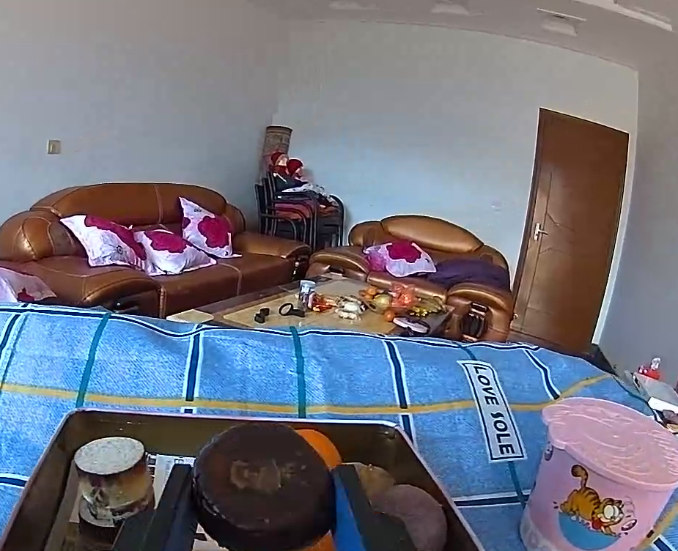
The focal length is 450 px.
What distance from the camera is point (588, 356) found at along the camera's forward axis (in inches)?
144.04

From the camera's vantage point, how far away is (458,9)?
341.6cm

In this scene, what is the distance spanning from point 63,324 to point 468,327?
297.9cm

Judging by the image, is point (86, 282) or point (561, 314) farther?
point (561, 314)

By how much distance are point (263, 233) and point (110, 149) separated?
5.388ft

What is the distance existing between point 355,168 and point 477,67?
160.8cm

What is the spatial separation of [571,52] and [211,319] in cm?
415.5

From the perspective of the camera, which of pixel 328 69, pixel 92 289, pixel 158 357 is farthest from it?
pixel 328 69

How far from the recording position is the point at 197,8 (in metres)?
3.165

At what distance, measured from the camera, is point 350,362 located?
1.127ft

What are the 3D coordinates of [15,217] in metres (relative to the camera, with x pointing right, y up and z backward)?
(-1.754, 0.407, -2.033)

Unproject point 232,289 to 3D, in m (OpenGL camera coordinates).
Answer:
(-0.628, -0.080, -2.631)

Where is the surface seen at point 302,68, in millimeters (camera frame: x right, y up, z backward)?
(-294, 2182, -4367)

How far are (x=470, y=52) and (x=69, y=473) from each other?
456.8 centimetres

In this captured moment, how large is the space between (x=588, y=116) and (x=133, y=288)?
405.6 centimetres

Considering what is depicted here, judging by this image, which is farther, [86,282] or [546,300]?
[546,300]

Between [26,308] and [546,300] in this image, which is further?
[546,300]

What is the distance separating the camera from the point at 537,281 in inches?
154.92

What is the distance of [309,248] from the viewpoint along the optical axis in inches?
143.51

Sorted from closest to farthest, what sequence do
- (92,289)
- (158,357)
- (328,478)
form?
(328,478) → (158,357) → (92,289)

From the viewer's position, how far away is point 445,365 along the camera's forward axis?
1.172 ft

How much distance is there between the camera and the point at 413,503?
0.616ft

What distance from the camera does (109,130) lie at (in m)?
2.655
